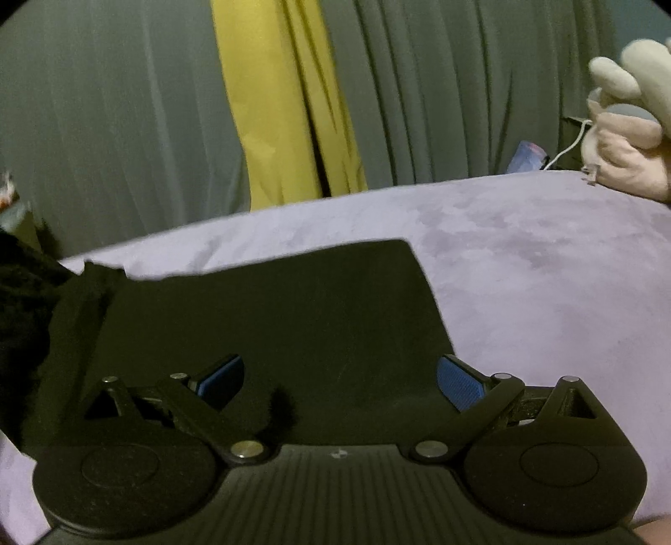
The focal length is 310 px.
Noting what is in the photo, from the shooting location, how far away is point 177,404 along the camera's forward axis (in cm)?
7.3

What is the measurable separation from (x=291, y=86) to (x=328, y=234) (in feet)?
2.353

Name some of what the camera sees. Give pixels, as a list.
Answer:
- plush toy [625,138]
- pants [273,319]

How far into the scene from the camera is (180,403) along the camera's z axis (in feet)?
0.241

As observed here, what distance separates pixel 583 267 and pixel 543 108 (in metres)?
1.170

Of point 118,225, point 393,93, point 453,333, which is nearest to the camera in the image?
point 453,333

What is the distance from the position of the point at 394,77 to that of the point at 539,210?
0.781m

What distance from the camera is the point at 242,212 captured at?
968 mm

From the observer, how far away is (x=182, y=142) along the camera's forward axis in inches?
34.51

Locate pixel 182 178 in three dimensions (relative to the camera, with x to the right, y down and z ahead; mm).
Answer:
(-563, -377, 951)

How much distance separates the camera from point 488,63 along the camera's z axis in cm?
83.9

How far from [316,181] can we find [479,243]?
75.1 cm

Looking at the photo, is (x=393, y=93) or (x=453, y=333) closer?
(x=453, y=333)

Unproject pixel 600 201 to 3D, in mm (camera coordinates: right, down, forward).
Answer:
(361, -118, 312)

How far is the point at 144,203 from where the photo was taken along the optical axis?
3.325ft

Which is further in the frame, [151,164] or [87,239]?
[87,239]

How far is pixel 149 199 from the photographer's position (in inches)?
39.40

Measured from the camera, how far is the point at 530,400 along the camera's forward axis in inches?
3.19
